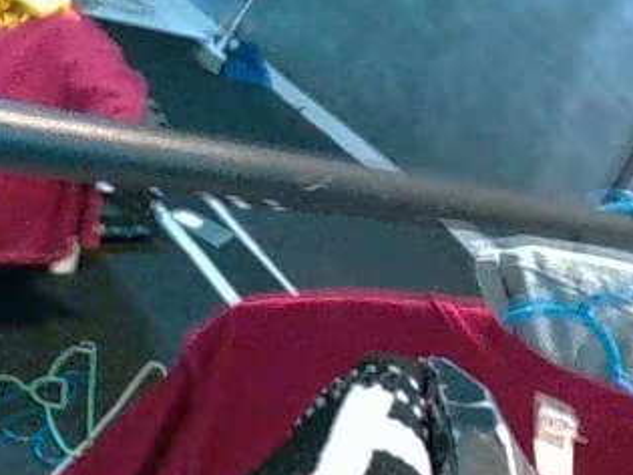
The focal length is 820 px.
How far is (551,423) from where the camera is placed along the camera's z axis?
1.507 feet

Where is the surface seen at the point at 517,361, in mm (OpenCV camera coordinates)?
(115, 70, 460)

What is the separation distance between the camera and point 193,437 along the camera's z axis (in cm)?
51.6

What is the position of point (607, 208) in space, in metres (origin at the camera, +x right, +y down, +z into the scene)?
(0.155, -0.016, 0.431)

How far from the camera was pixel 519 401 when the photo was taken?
1.514ft

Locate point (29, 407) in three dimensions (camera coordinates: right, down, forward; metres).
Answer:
(-0.451, 0.268, 1.293)

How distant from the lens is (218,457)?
51.3 cm

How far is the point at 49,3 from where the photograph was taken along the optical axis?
1392mm

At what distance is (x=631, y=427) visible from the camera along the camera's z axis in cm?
45.7

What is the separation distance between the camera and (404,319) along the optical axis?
1.576 feet

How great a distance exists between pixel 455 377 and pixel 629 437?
1.366 ft

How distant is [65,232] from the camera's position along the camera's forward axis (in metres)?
1.342

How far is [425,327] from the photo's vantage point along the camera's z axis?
1.559 ft
